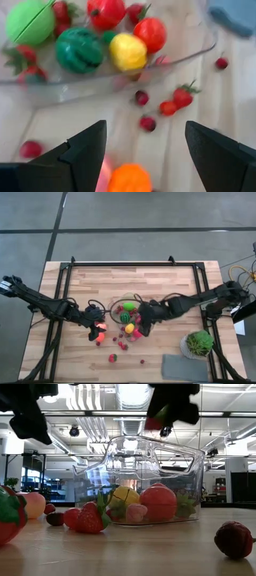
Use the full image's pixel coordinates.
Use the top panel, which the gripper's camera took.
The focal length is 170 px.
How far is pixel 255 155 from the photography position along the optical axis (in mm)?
62

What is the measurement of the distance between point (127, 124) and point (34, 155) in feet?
0.396

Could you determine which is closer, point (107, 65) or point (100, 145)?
point (100, 145)

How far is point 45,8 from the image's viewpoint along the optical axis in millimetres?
229

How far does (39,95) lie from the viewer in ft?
0.742

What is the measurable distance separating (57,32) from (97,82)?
0.294ft

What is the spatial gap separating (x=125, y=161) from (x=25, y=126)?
134 mm

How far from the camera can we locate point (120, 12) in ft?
0.832

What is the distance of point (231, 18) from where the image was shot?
36.4cm

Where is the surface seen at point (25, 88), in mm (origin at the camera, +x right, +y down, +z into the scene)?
(-123, -9, 208)

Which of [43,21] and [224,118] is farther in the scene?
[224,118]

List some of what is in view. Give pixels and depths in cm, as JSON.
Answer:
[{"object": "orange fruit", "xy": [129, 179], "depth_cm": 19.1}]

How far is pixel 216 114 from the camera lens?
0.293 m

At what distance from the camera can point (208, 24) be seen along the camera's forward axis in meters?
0.363

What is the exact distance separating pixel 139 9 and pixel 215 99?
0.203 meters

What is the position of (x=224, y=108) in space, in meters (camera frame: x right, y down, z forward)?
(0.172, 0.022, 0.302)

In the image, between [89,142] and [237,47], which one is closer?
[89,142]

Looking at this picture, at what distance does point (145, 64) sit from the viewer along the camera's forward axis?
25.0 centimetres
